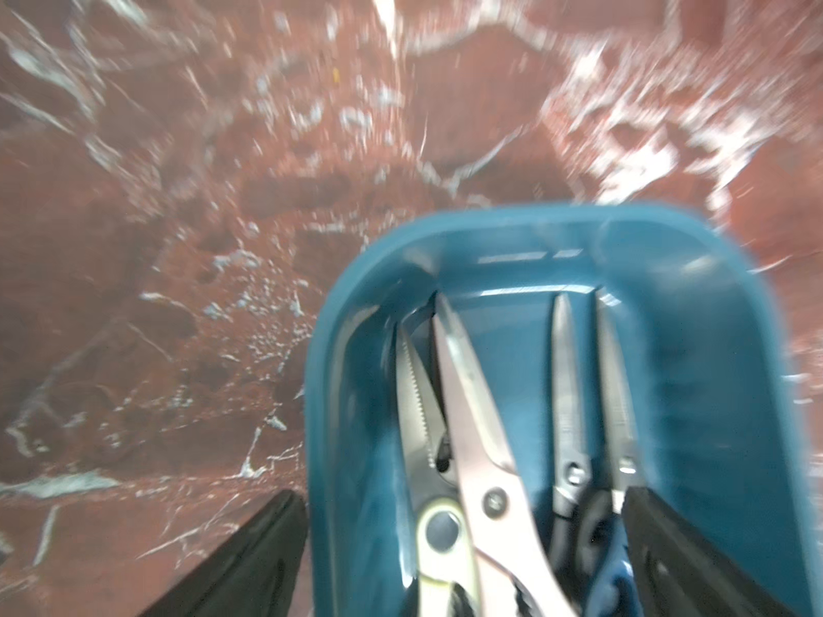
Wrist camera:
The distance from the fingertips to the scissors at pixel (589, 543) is 9.5 cm.
